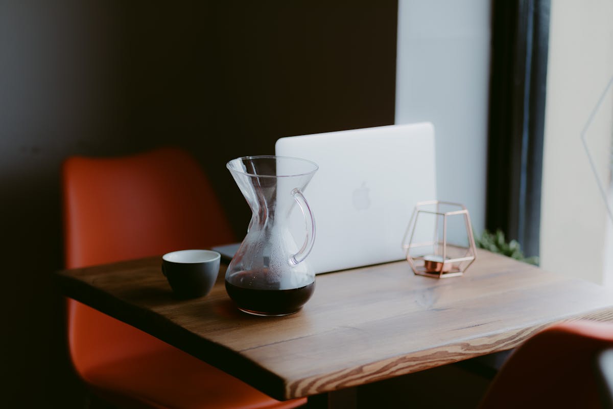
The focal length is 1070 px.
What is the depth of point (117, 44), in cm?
230.2
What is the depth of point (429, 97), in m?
1.964
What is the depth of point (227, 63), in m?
2.442
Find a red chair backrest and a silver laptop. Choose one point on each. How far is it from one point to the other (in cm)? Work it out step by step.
Red chair backrest: at (132, 230), depth ≈ 205.5 cm
Silver laptop: at (363, 191), depth ≈ 163.3 cm
Difference across the image ≈ 42.9 cm
Depth difference = 205.5 - 163.3 = 42.2 cm
Straight-line distance = √(difference across the image² + depth difference²) = √(42.9² + 42.2²) = 60.2 cm
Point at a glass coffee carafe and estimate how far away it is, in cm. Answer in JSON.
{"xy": [272, 237], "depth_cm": 146.1}
